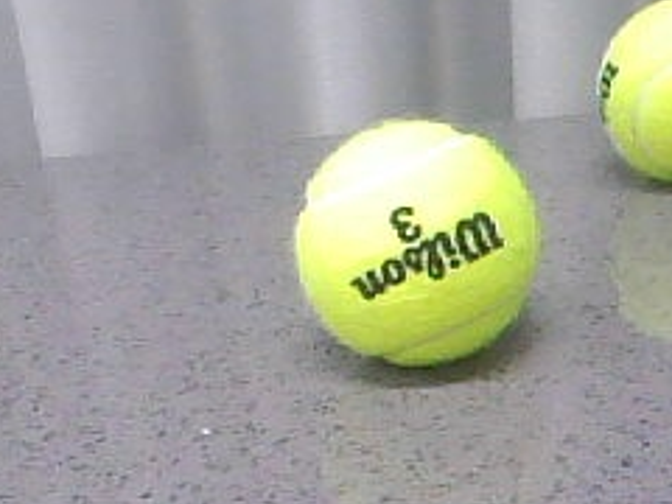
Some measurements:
the ball grip opening (cm): 6.8
depth to the ball (cm): 35.9
